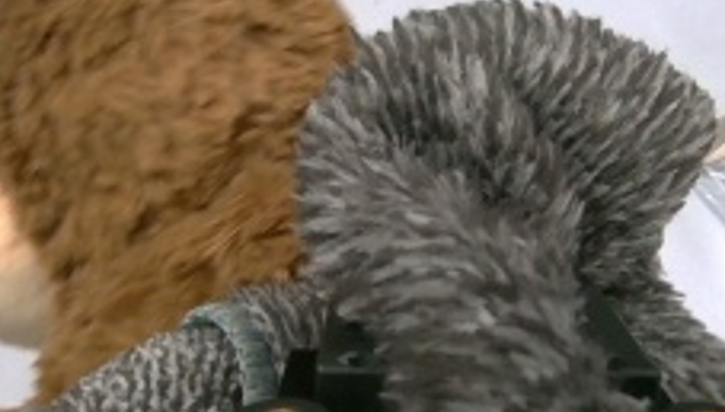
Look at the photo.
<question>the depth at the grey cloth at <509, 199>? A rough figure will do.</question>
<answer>Approximately 3 inches.</answer>
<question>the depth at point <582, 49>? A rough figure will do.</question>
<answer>Approximately 4 inches.</answer>
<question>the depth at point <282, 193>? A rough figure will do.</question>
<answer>Approximately 6 inches.</answer>
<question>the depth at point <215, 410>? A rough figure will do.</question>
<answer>Approximately 4 inches.</answer>
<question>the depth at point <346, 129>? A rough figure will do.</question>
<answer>Approximately 4 inches.</answer>
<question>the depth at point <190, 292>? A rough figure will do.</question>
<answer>Approximately 6 inches.</answer>
